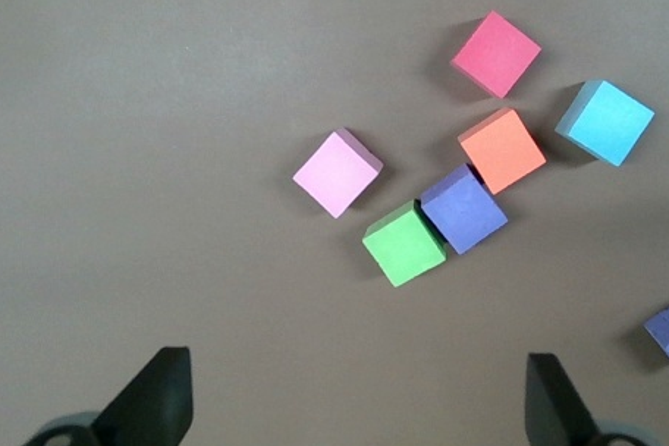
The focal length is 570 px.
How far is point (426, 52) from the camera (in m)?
0.59
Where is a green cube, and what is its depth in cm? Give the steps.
Pixel: (401, 241)
Endpoints: (385, 216), (423, 271)
Apparent size = sqrt((423 - 385)^2 + (271 - 216)^2) = 67 px
Physical size: about 6.7 cm
Distance = focal length * physical size / apparent size = 570 * 6.7 / 67 = 57.0 cm
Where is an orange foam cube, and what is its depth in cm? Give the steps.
Pixel: (499, 145)
Endpoints: (483, 120), (520, 178)
Apparent size = sqrt((520 - 483)^2 + (178 - 120)^2) = 69 px
Physical size: about 6.6 cm
Distance = focal length * physical size / apparent size = 570 * 6.6 / 69 = 54.5 cm
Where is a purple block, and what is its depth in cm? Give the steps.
Pixel: (459, 206)
Endpoints: (437, 228), (488, 191)
Apparent size = sqrt((488 - 437)^2 + (228 - 191)^2) = 63 px
Physical size: about 6.1 cm
Distance = focal length * physical size / apparent size = 570 * 6.1 / 63 = 55.2 cm
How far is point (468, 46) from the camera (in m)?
0.53
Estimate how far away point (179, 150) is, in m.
0.62
